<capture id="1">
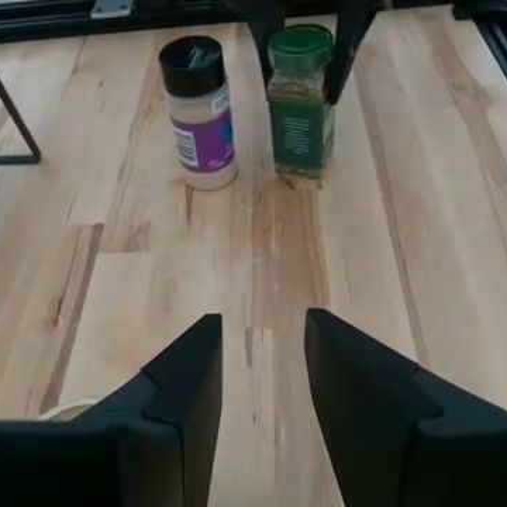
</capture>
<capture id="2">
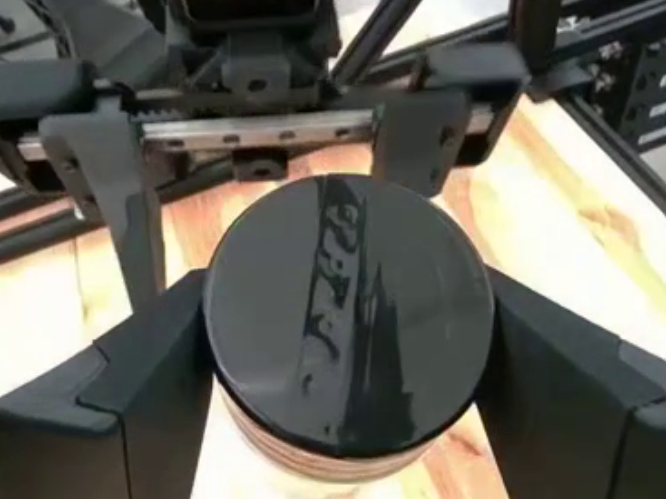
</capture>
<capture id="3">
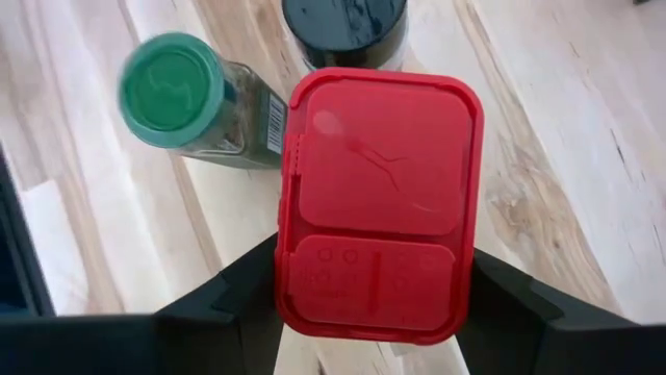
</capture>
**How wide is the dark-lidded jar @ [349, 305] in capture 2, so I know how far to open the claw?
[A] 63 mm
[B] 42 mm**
B

